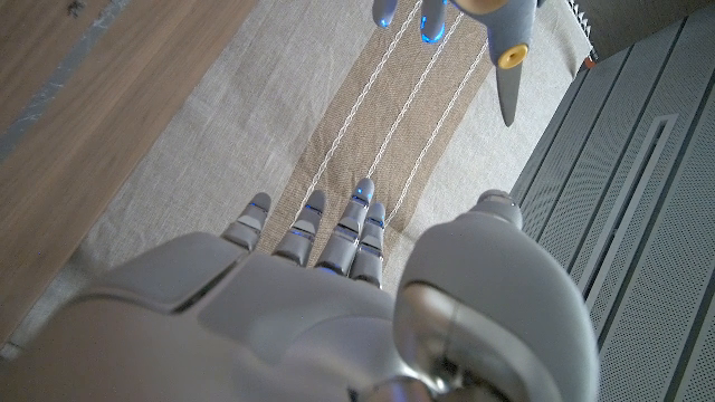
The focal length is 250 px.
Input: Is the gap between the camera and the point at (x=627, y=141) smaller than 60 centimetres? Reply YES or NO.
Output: NO
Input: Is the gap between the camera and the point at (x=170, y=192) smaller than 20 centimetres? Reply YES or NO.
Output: NO
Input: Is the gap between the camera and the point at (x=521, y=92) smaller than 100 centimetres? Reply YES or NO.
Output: YES
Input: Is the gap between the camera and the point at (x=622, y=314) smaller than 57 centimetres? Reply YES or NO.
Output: NO
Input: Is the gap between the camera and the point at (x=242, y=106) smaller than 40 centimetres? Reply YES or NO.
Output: NO
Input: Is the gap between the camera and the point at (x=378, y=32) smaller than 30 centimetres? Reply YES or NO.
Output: NO
